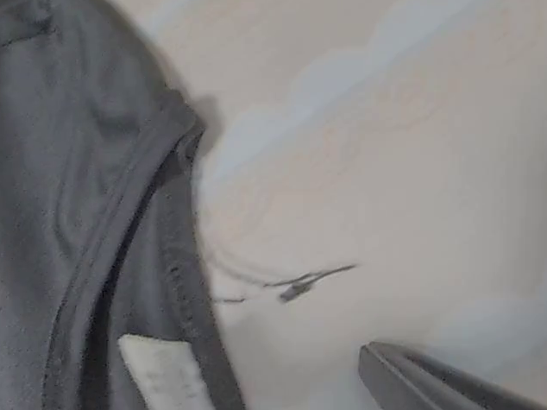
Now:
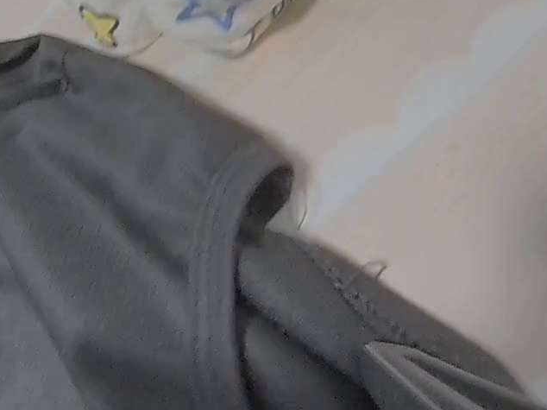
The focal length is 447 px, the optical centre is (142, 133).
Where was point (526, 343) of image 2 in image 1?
[469, 260]
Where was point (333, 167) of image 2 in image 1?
[302, 86]
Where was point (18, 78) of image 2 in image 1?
[18, 5]
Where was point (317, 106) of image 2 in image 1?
[297, 28]
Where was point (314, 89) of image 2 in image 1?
[297, 12]
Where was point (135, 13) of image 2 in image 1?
out of view
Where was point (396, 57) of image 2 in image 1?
out of view
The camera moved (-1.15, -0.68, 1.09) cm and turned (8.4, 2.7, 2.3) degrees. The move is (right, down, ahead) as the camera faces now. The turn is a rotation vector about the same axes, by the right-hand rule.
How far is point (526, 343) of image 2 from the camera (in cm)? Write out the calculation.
In image 1: (469, 260)
Lens distortion: too large to triangulate
Depth ≈ 7.0 cm
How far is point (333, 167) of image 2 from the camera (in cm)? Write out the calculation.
In image 1: (302, 86)
Lens distortion: too large to triangulate
Depth ≈ 11.9 cm
